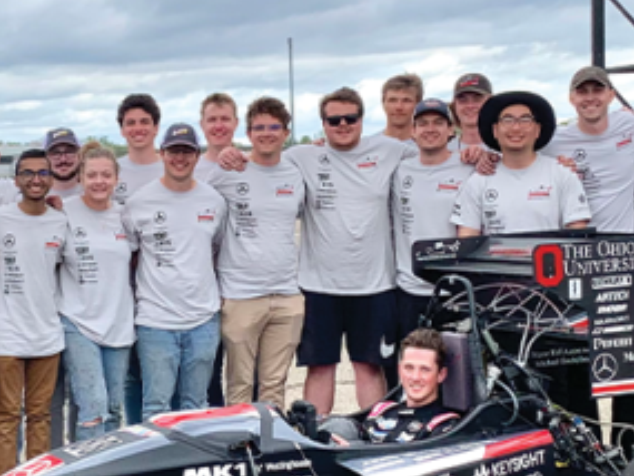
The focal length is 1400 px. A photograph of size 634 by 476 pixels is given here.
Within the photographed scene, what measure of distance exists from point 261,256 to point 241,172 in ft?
1.66

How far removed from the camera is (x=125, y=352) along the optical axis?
7565 mm

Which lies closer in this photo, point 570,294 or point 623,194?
point 570,294

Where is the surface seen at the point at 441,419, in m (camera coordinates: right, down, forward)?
(0.55, 0.81, 6.21)

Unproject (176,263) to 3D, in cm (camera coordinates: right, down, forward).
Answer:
(-76, 14, 759)

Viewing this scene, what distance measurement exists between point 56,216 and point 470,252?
2.24 metres

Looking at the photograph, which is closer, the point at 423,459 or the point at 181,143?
the point at 423,459

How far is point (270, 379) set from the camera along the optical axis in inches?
315

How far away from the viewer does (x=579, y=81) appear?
8.17 meters

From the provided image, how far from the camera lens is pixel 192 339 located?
25.1 feet

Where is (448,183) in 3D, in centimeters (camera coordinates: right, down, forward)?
(74, -31, 801)

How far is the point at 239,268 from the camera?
7.88 metres

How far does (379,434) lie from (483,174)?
6.72 feet

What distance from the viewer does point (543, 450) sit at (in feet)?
20.1

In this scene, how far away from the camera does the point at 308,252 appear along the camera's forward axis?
26.7 ft

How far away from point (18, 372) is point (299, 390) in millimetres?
4782

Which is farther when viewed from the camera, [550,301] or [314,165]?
[314,165]

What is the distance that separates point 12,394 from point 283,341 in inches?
61.2

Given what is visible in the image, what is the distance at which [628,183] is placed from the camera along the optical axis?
8.15 meters

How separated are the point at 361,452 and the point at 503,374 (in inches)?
35.8

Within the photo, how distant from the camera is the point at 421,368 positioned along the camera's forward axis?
6.29 meters
